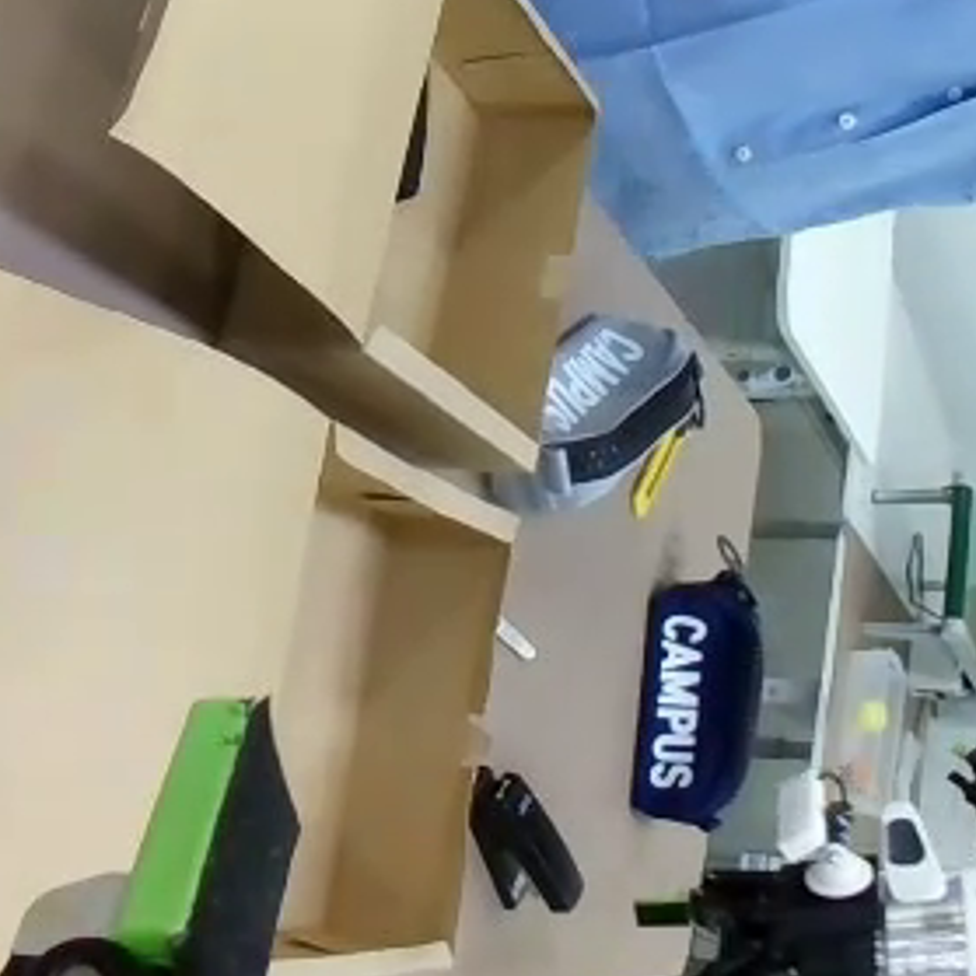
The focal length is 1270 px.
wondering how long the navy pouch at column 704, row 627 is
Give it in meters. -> about 0.219m
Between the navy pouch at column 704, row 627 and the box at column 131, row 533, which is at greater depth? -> the navy pouch
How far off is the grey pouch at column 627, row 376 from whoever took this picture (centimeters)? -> about 92.5cm
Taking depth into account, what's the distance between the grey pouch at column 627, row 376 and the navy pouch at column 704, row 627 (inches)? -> about 11.4in
